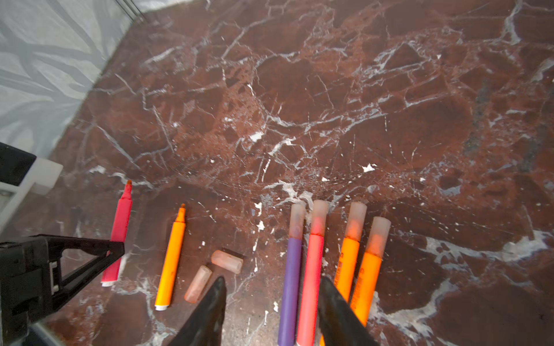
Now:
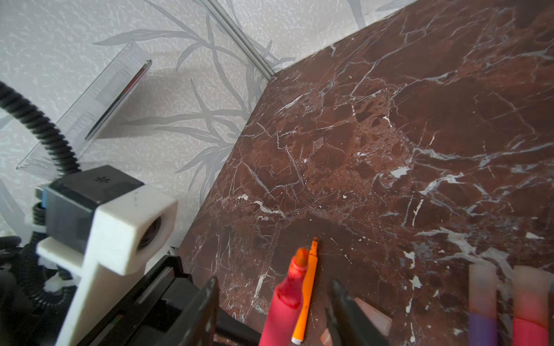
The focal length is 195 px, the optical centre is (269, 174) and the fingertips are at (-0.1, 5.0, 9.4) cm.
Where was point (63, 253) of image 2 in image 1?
out of view
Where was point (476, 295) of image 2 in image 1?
[292, 226]
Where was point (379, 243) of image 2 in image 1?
[238, 200]
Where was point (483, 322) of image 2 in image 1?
[294, 242]
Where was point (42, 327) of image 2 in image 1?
out of view
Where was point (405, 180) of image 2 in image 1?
[259, 144]
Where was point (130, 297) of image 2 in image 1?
out of view
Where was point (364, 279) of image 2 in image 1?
[224, 233]
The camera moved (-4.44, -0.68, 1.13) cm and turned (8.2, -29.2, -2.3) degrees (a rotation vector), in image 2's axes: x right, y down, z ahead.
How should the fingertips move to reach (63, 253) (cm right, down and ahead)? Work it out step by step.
In image 1: out of view, so can't triangulate
Depth ~ 8.6 cm
Right of the camera ~ -9.2 cm
Down from the camera ~ 3.3 cm
From the fingertips = (right, down, depth) - fingertips = (-9.2, 3.3, 8.6) - (-0.1, 5.0, 9.4) = (-9.1, -1.7, -0.8) cm
Between the fingers? no
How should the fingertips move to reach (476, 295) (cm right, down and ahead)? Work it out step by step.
In image 1: (292, 226)
Lens distortion: small
Corrected for the turn = (292, 226) rotated by (-8.2, 29.2, 2.3) degrees = (412, 278)
Parallax in x = 412 - 476 = -64 px
Pixels from centre = 412 - 269 = 143 px
Depth = (focal length * move right - pixels from centre * move ahead) / parallax = (195 * (-4.44) - 143 * 1.13) / (-64) = (-865.8 - 161.59) / (-64) = -1027.39 / (-64) = 16.1 cm
Right of the camera ~ 17.2 cm
Down from the camera ~ 9.4 cm
From the fingertips = (right, down, depth) - fingertips = (17.2, 9.4, 16.1) - (-0.1, 5.0, 9.4) = (17.3, 4.4, 6.7) cm
Between the fingers? no
